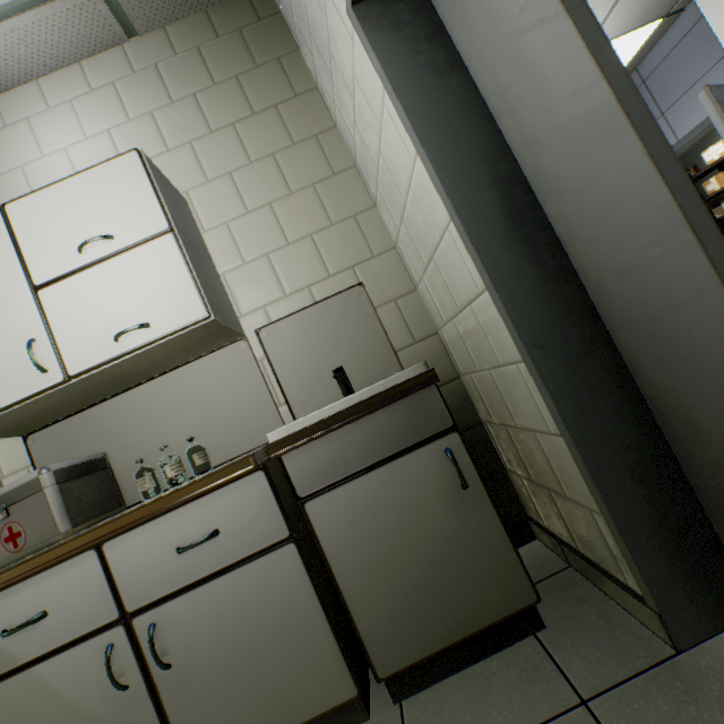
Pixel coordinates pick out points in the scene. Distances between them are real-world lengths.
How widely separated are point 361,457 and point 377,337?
763 millimetres

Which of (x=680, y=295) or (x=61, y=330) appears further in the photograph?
(x=61, y=330)

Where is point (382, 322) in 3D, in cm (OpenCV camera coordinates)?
(11, -20, 186)

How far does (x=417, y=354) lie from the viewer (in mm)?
1843

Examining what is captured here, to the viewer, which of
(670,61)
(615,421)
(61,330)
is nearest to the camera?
(615,421)

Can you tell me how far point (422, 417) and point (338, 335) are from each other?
756 mm

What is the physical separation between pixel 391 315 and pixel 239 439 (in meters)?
0.99

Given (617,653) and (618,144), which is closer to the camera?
(618,144)

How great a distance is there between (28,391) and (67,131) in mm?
1499

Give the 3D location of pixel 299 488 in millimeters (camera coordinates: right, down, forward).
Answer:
(-211, 424, 1217)

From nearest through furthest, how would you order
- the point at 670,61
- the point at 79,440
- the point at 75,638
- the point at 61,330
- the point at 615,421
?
the point at 615,421
the point at 75,638
the point at 61,330
the point at 79,440
the point at 670,61

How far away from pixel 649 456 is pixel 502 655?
2.64 feet

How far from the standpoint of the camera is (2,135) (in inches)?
77.0

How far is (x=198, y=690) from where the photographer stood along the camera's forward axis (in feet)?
3.81

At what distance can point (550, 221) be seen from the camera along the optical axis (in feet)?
3.52

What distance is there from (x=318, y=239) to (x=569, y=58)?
130cm

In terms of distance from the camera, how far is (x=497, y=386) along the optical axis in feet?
4.64

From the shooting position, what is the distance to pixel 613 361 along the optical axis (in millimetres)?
1036

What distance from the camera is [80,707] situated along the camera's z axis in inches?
45.5

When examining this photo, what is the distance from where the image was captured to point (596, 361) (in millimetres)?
1036

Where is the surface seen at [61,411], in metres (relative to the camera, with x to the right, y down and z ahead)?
(-1.42, 0.23, 1.71)

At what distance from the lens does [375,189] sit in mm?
1817

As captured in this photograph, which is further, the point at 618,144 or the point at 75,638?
the point at 75,638
